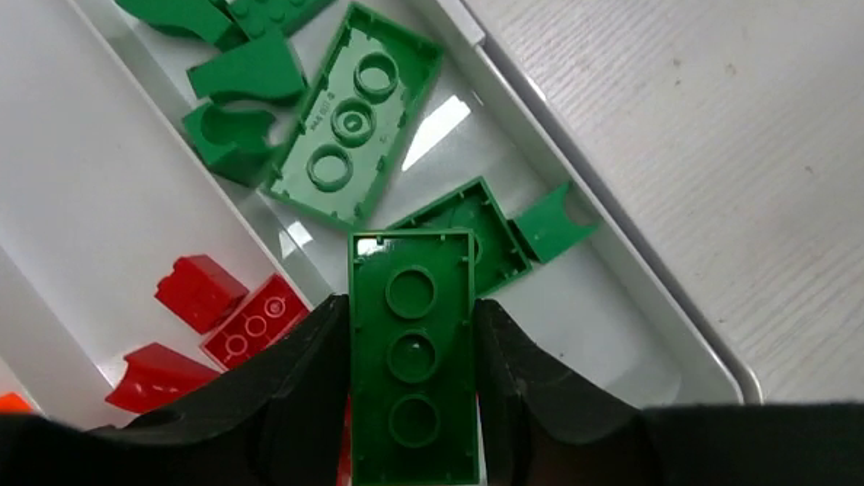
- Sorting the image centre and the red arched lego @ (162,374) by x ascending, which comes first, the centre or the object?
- the object
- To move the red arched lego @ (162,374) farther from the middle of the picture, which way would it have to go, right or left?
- left
